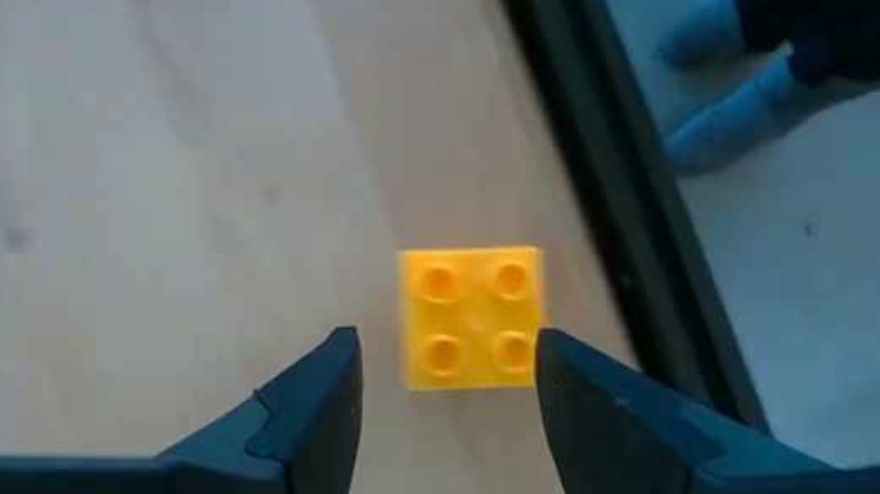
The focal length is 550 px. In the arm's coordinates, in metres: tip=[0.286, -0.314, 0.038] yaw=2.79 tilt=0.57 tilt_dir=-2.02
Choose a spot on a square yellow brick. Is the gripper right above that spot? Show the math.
Square yellow brick: at (474, 318)
Spot straight below the gripper: (434, 364)
Gap right in the image: about 0.009 m
Gap up in the image: about 0.011 m
Image right, in the arm's axes = (cos(yaw), sin(yaw)) = (cos(2.79), sin(2.79)) = (-0.939, 0.344)
Image up, in the arm's axes = (-sin(yaw), cos(yaw)) = (-0.344, -0.939)
Move = gap right * image right + gap up * image up = 0.009 * (-0.939, 0.344) + 0.011 * (-0.344, -0.939) = (-0.012, -0.007) m
Target = tip + move = (0.286, -0.314) + (-0.012, -0.007) = (0.274, -0.321) m
Length of the move = sqrt((-0.012)^2 + (-0.007)^2) = 0.014 m
Lined up (within 0.02 m)? 0.014 < 0.02, so yes
